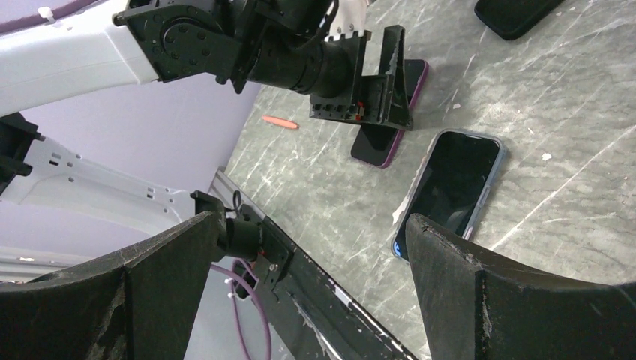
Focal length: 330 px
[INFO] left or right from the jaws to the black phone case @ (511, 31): right
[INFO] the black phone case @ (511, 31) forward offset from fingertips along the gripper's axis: 9.9 inches
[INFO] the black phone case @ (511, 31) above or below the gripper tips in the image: above
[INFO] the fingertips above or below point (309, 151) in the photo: below
